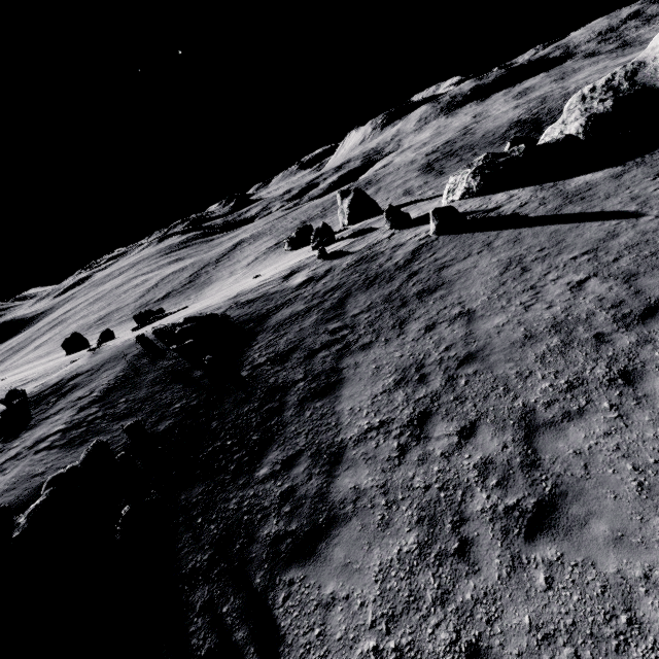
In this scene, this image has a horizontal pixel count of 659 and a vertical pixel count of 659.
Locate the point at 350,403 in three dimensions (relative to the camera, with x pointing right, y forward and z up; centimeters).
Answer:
(57, 897, -200)

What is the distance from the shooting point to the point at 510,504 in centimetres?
556

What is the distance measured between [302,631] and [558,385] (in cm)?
667

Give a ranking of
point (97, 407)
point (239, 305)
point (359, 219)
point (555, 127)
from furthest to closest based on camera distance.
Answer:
point (359, 219) → point (555, 127) → point (239, 305) → point (97, 407)

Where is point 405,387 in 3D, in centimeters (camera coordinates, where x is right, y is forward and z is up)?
(199, 867, -153)

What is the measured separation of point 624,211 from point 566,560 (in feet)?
41.2

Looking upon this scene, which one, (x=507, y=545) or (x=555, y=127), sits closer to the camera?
(x=507, y=545)

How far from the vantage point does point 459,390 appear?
793cm

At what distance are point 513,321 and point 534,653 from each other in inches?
280

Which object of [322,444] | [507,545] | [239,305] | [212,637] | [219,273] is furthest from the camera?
[219,273]

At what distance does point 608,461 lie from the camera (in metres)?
5.53

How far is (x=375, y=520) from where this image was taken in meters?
6.18

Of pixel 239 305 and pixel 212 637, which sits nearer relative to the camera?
pixel 212 637

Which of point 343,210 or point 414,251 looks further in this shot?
point 343,210

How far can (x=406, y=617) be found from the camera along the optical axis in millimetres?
4852

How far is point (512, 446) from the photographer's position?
6.35 metres

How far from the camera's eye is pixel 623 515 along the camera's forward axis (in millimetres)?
4879

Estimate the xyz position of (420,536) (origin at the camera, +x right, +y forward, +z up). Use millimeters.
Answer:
(1565, 5660, -3564)

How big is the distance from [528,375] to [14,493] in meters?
13.9

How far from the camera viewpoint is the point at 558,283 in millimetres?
9820

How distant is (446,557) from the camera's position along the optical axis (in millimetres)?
5273

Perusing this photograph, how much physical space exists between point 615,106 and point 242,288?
1121 inches

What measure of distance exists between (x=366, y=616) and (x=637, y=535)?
13.4ft
